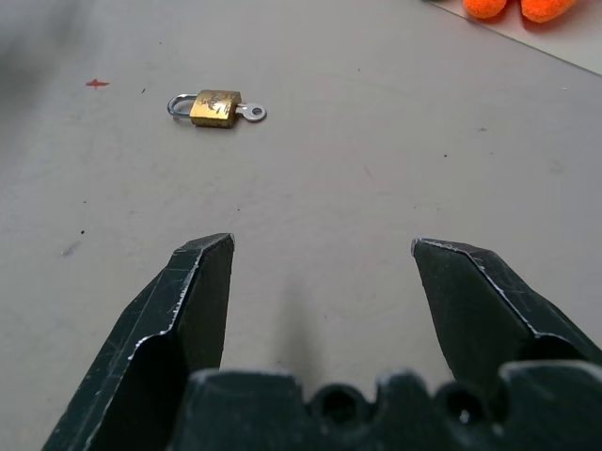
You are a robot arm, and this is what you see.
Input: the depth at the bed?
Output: I don't see a bed.
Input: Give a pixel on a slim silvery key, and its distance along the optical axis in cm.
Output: (251, 114), 21.6 centimetres
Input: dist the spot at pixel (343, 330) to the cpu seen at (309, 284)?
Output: The camera can't see the cpu from here.
